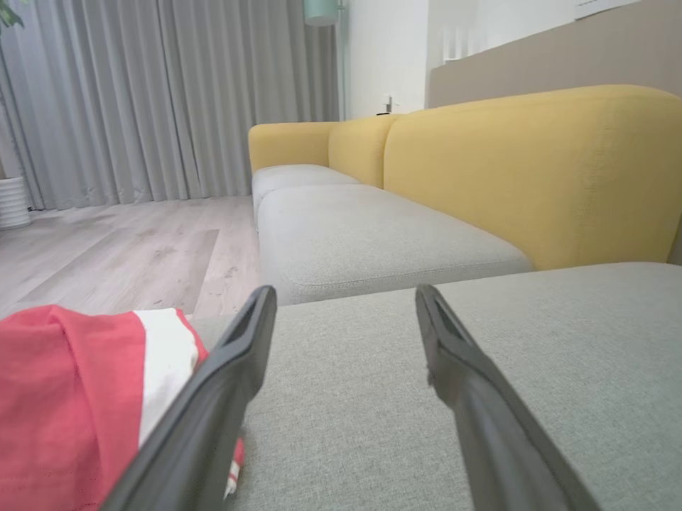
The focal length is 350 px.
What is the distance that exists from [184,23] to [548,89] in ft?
10.453

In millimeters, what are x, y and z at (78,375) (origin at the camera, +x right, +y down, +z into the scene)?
(-154, 71, 198)

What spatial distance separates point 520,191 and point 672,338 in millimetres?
540

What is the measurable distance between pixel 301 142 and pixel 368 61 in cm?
76.4

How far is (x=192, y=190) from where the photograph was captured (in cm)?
346.5

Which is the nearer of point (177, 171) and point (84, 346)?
point (84, 346)

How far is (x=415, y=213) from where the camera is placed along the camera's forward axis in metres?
1.016

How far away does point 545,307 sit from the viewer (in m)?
0.417

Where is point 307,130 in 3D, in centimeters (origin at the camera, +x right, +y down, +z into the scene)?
(-25.5, -96.5, 272.9)

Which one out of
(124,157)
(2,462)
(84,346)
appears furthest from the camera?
(124,157)

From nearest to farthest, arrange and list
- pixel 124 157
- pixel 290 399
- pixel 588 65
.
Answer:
1. pixel 290 399
2. pixel 588 65
3. pixel 124 157

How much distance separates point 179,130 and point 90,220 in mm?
1152

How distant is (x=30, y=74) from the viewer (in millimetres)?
2858

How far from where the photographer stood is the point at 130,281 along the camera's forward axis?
1.541 m

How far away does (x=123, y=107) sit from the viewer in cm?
311.1

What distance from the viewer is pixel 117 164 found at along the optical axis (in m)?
3.232

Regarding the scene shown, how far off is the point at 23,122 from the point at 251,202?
2.063 meters

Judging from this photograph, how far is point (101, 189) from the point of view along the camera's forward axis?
3262 millimetres

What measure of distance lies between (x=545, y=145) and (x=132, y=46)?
11.584 ft

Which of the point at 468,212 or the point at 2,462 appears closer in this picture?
the point at 2,462

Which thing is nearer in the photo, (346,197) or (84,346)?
(84,346)

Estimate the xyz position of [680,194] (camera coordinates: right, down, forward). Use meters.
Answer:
(0.721, -0.131, 0.704)

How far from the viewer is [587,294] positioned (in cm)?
45.5
